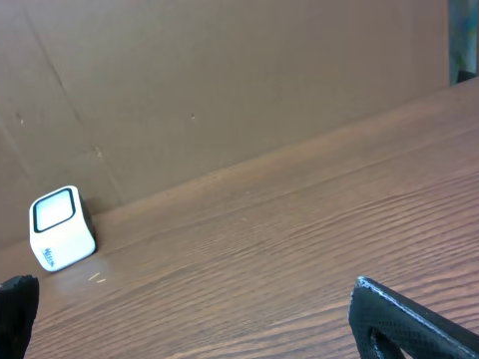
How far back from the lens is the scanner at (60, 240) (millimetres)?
Somewhere near 510 millimetres.
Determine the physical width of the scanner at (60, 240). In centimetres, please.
I'd estimate 9 centimetres.
